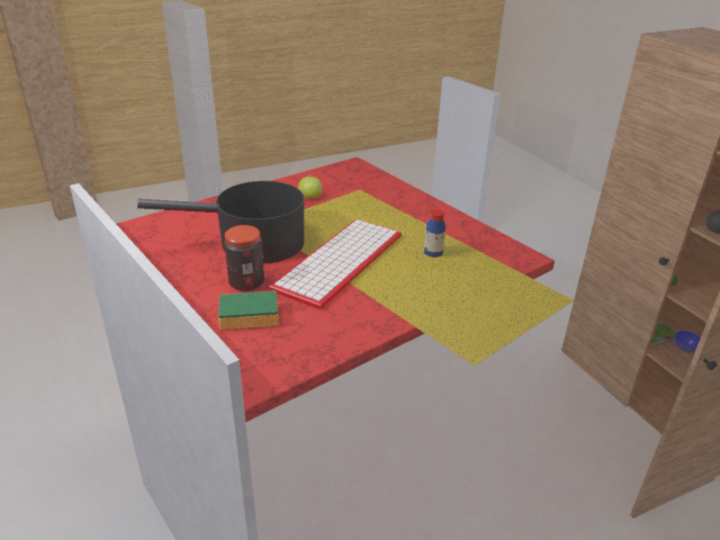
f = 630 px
depth of the jar near 244,258 = 1.28 metres
direct distance the spot at 241,226–the jar near 244,258 = 0.08 metres
estimated 3D distance, the bottle near 434,234 to the pot near 254,205 = 0.45 metres
the bottle near 434,234 depth value = 1.43 metres
the sponge near 248,309 depth value = 1.22 metres
